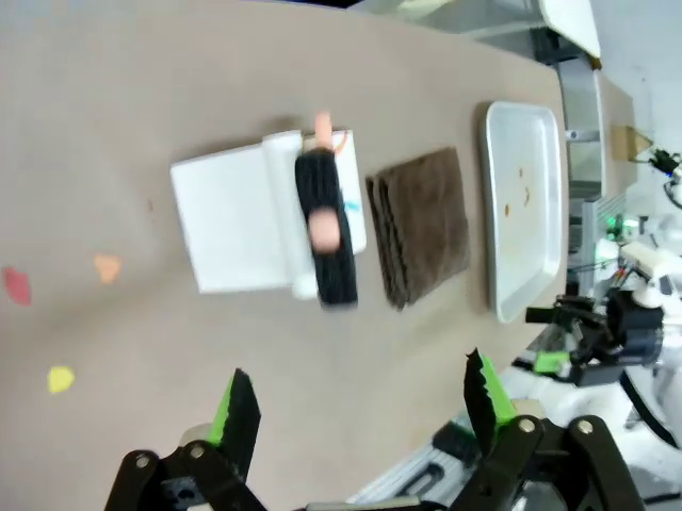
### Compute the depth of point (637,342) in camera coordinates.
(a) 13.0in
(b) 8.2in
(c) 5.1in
a

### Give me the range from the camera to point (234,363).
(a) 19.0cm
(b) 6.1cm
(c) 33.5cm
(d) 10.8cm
c

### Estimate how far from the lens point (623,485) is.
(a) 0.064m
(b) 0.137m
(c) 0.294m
a

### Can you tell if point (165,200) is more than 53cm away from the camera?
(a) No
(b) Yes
a

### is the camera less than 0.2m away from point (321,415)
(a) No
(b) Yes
a

